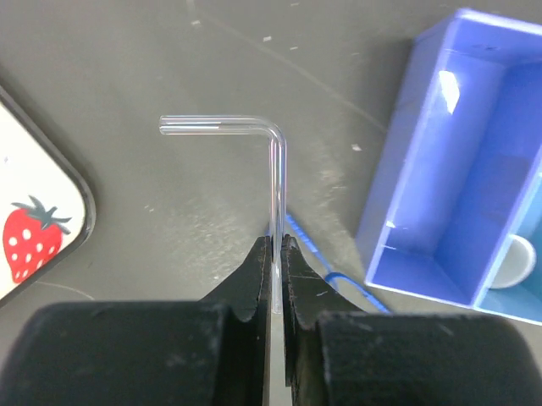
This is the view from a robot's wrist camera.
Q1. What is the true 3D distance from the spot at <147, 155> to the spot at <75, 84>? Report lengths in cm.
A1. Roughly 7.7 centimeters.

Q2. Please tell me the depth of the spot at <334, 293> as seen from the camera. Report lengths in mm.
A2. 84 millimeters from the camera.

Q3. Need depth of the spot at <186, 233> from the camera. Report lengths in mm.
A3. I'd estimate 293 millimeters.

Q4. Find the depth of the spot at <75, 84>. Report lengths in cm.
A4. It's 26.0 centimeters away.

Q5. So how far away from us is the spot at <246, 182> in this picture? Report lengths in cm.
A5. About 27.7 centimeters from the camera.

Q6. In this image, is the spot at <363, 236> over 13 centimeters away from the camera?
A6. yes

